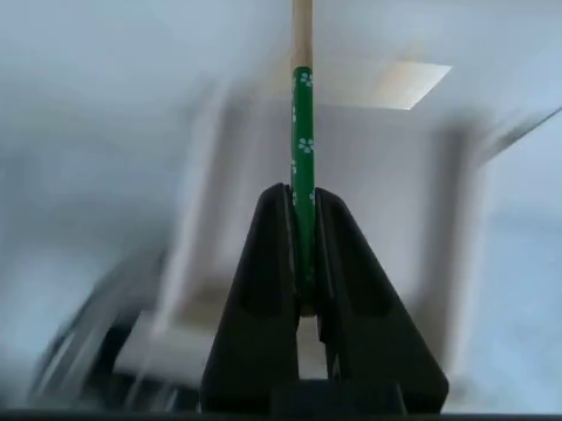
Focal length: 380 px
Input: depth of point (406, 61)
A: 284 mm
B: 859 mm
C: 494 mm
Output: A
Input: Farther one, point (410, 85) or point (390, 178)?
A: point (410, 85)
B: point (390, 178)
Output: B
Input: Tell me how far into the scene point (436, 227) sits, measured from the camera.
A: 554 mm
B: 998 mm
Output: A
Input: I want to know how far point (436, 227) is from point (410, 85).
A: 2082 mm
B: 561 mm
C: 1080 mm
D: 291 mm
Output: D
